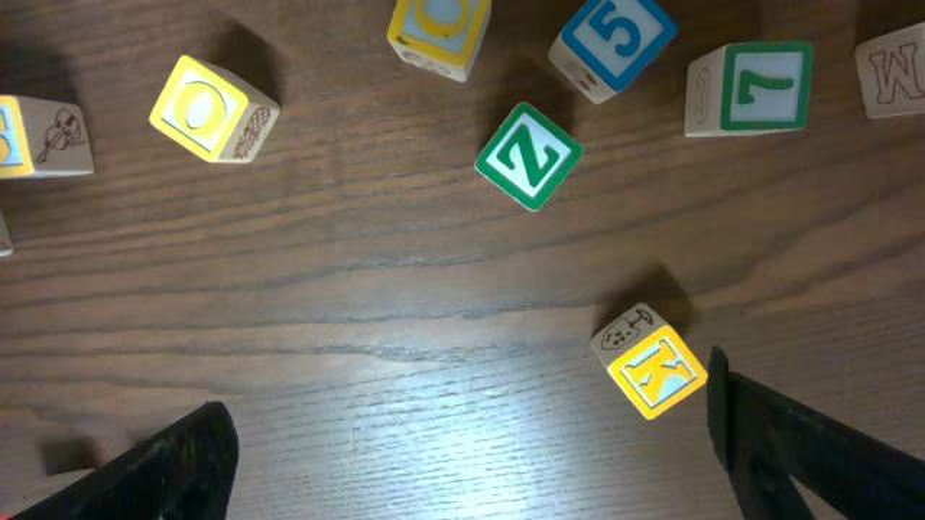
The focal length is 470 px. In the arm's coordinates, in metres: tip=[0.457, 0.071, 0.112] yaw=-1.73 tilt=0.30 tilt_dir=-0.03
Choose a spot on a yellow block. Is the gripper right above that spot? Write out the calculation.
Yellow block: pixel (656, 373)
Going straight down, the gripper lands at: (470, 299)
Error right in the picture ≈ 0.075 m
Error up in the picture ≈ -0.022 m
Picture right, in the arm's axes = (cos(yaw), sin(yaw)) = (cos(-1.73), sin(-1.73)) = (-0.159, -0.987)
Picture up, in the arm's axes = (-sin(yaw), cos(yaw)) = (0.987, -0.159)
Move = error right × picture right + error up × picture up = 0.075 × (-0.159, -0.987) + (-0.022) × (0.987, -0.159) = (-0.034, -0.071) m
New position = tip + move = (0.457, 0.071) + (-0.034, -0.071) = (0.423, 0.000) m
Distance to move = √((-0.034)² + (-0.071)²) = 0.079 m
Lined up (within 0.02 m)? 0.079 ≥ 0.02, so no
